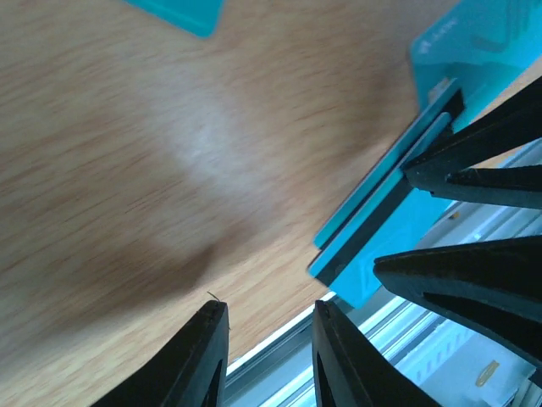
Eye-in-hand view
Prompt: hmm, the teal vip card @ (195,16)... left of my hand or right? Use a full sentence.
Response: The side of the gripper that the teal vip card @ (195,16) is on is the left.

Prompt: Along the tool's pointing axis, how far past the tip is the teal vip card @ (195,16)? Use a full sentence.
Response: Along where the gripper points, the separation between its tips and the teal vip card @ (195,16) is 1.1 centimetres.

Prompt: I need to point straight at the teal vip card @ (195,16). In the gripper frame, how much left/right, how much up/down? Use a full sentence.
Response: The in-plane displacement from the gripper axis to the teal vip card @ (195,16) amounts to 1.7 centimetres to the left and 7.7 centimetres up.

